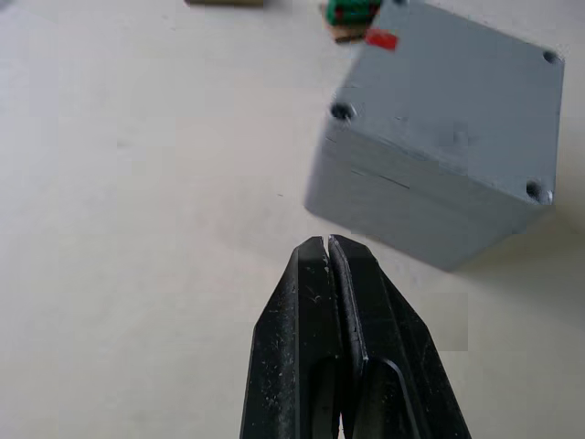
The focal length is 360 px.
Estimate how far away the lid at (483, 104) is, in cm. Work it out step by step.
True size ≈ 7.1 cm
Opposite edges: (360, 55), (558, 134)
Size in the image = sqrt((558 - 360)^2 + (134 - 55)^2) = 213 px
Depth = focal length * true size / size in the image = 360 * 7.1 / 213 = 12.0 cm
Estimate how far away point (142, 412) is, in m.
0.114
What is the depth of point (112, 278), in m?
0.133
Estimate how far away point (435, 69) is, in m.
0.126
